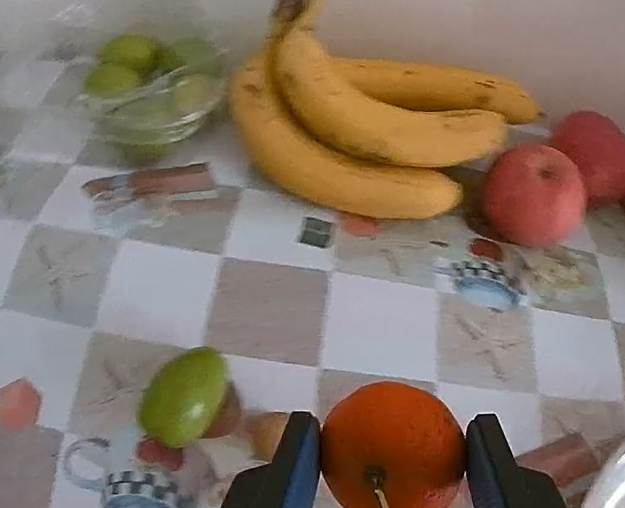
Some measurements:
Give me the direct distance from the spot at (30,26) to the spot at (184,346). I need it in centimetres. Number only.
35.4
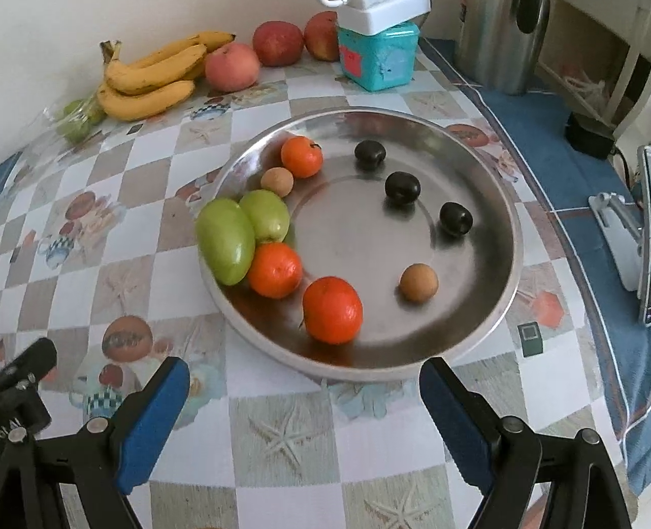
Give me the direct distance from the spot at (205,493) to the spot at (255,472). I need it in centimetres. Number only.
3.9
